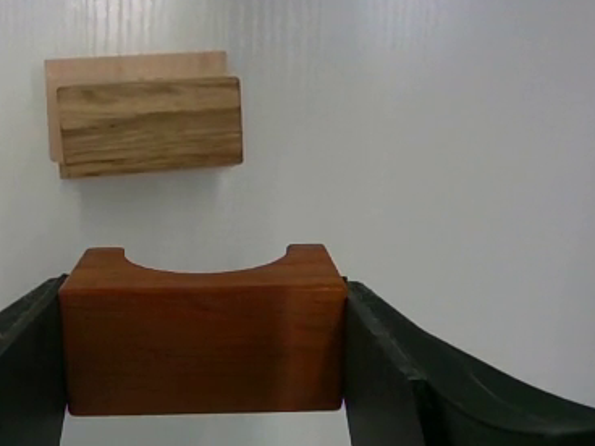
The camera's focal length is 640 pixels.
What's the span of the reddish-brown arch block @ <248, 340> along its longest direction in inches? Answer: 2.3
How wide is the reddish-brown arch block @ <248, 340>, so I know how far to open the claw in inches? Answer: 1.2
